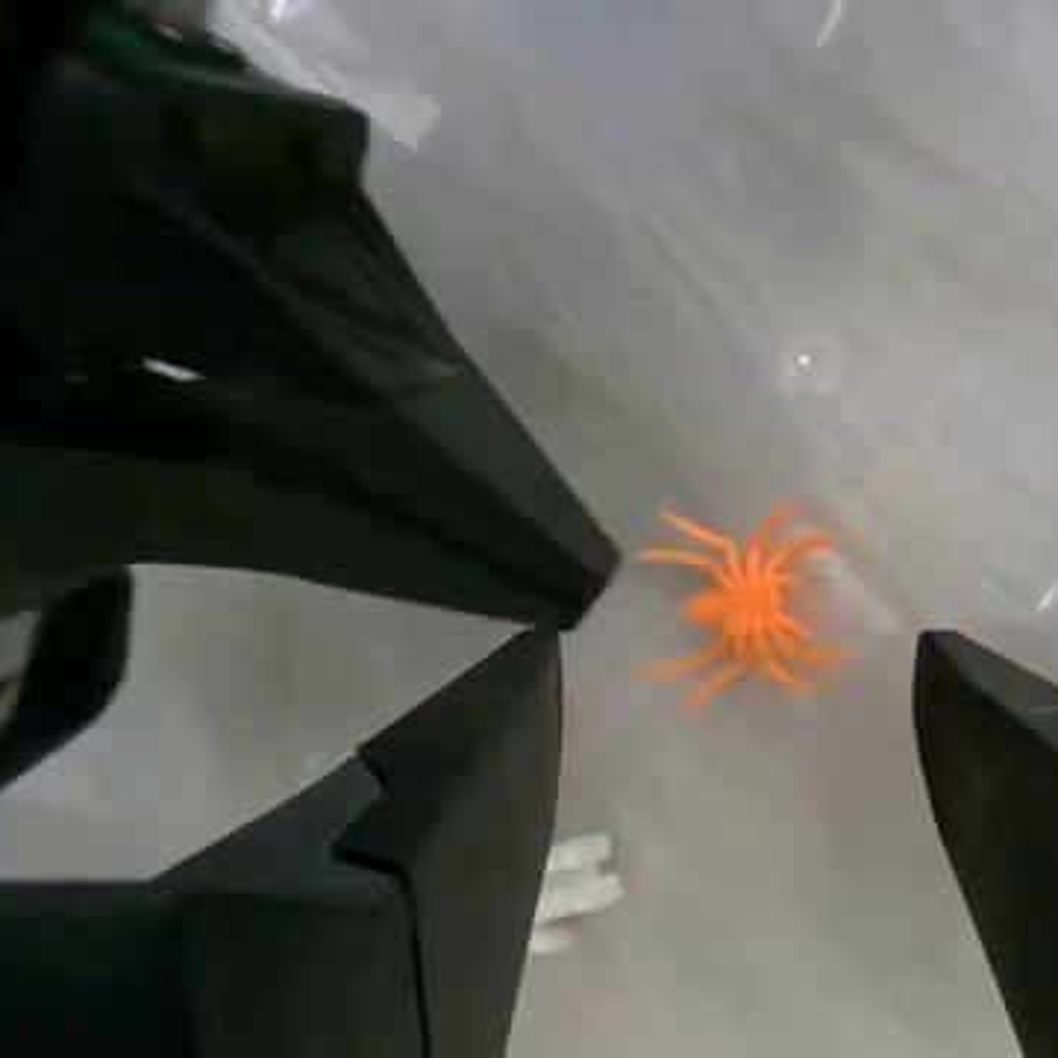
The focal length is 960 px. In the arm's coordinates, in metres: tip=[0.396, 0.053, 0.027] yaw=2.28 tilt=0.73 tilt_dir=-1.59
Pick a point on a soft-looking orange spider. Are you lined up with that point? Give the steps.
Soft-looking orange spider: pixel (765, 636)
Going straight down, the gripper lands at: (868, 675)
Gap right in the picture ≈ -0.017 m
Gap up in the picture ≈ 0.005 m
Picture right, in the arm's axes = (cos(yaw), sin(yaw)) = (cos(2.28), sin(2.28)) = (-0.651, 0.759)
Picture up, in the arm's axes = (-sin(yaw), cos(yaw)) = (-0.759, -0.651)
Move = gap right × picture right + gap up × picture up = -0.017 × (-0.651, 0.759) + 0.005 × (-0.759, -0.651) = (0.007, -0.016) m
Goal = tip + move = (0.396, 0.053) + (0.007, -0.016) = (0.403, 0.037) m
Distance to move = √(0.007² + (-0.016)²) = 0.017 m
Lined up (within 0.02 m)? 0.017 < 0.02, so yes
